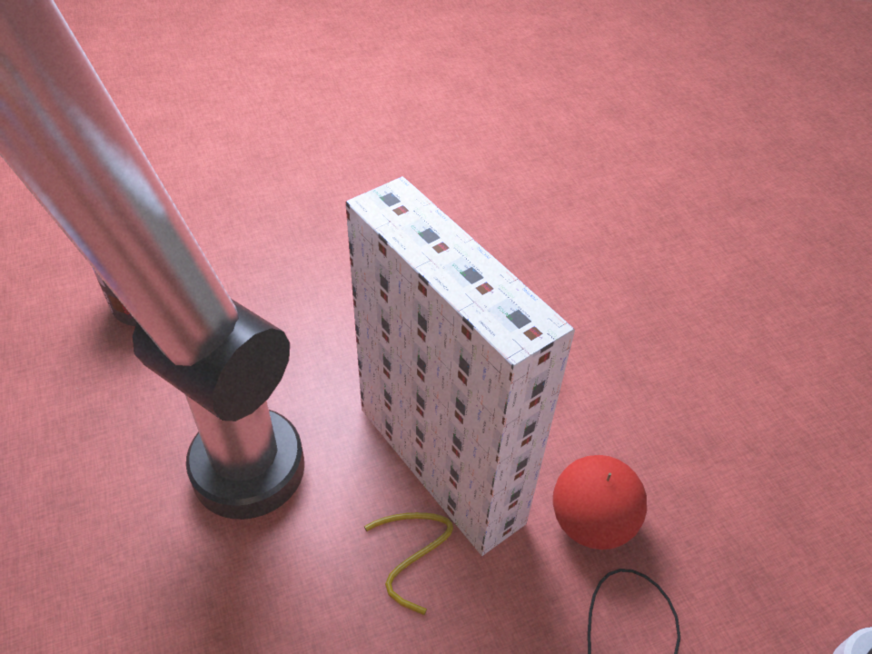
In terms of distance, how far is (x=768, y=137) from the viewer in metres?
1.154

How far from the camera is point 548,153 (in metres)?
1.112

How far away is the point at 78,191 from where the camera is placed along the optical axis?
41.1 cm

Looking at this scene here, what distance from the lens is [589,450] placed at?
78.5 cm

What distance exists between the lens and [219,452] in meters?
0.679

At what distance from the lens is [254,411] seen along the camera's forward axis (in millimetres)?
655

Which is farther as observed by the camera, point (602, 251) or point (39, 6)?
point (602, 251)

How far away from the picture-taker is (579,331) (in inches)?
35.10

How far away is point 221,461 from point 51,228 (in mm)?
481

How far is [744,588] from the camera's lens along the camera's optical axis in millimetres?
695

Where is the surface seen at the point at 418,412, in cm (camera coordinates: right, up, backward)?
(-1.5, -7.5, -67.5)

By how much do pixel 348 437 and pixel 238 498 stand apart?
13.2cm

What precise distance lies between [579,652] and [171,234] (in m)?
0.472

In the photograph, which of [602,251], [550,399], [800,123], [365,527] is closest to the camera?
[550,399]

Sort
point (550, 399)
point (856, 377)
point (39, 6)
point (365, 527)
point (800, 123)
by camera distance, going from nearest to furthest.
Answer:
1. point (39, 6)
2. point (550, 399)
3. point (365, 527)
4. point (856, 377)
5. point (800, 123)

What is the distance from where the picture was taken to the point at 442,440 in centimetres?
65.7

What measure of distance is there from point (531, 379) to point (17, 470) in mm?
534

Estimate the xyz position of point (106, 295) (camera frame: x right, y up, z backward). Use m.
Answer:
(-0.361, 0.034, -0.846)

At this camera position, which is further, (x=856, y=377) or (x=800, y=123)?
(x=800, y=123)

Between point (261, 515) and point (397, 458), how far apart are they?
0.142m

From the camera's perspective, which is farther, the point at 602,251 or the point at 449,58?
the point at 449,58

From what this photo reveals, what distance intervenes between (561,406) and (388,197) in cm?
33.4

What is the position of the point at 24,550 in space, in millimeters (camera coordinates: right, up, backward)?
(-373, -203, -699)
